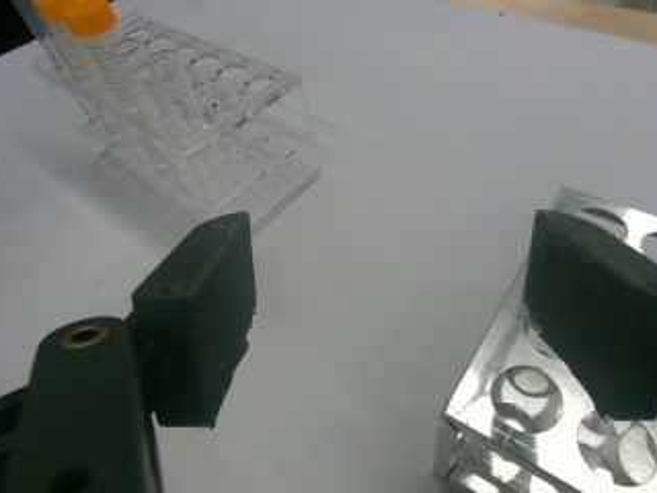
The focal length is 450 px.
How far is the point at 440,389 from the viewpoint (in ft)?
0.639

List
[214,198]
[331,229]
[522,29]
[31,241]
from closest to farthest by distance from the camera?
[214,198] < [331,229] < [31,241] < [522,29]

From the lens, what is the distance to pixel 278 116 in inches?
13.32

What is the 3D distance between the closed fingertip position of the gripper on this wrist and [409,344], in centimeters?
10.8

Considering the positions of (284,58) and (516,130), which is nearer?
(516,130)

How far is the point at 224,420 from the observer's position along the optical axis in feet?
0.659

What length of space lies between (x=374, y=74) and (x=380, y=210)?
150mm

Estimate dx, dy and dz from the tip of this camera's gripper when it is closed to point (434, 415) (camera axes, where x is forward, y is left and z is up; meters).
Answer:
(0.077, -0.029, -0.064)

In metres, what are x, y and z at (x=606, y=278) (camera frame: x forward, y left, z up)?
(0.074, -0.049, -0.006)

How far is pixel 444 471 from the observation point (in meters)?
0.162

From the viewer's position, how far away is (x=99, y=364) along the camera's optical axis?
0.212 ft

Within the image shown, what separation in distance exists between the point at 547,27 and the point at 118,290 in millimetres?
392

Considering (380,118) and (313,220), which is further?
(380,118)

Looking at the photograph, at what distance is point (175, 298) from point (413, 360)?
15.6 centimetres

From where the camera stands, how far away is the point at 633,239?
0.143 m

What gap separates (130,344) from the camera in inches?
2.71

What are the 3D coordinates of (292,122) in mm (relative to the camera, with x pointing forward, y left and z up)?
(332, 26, 92)

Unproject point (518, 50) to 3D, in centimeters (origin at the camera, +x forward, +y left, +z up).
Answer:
(35.6, -15.6, 16.1)

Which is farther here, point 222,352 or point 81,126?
point 81,126

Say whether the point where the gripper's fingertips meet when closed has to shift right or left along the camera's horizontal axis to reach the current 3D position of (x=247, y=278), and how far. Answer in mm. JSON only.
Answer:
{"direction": "left", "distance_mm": 34}

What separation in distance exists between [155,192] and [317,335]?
15.9 centimetres

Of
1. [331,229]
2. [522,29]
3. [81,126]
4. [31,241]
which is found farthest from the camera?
[522,29]

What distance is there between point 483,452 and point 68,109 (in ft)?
1.318

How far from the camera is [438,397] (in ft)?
0.633

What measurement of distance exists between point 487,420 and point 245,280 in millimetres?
74

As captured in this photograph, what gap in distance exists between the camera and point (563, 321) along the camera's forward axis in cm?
8.7

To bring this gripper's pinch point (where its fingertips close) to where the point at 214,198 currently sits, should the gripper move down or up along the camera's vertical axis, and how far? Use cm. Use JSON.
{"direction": "up", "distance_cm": 3.4}
